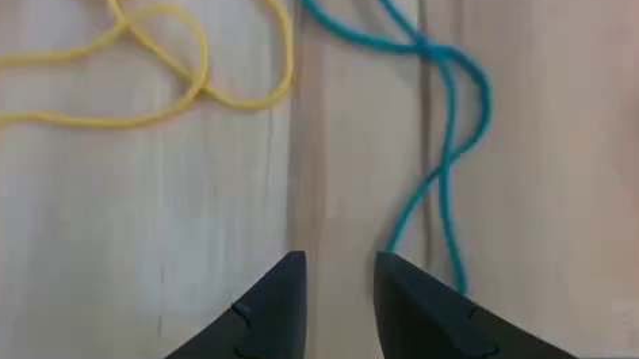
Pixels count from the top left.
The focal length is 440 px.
depth from camera for point (599, 186) approx. 0.150 m
depth from camera for point (224, 106) approx. 0.141 m
depth from camera for point (554, 25) approx. 0.163 m
depth from camera for point (53, 137) approx. 0.132 m
depth from camera for point (0, 267) approx. 0.122 m
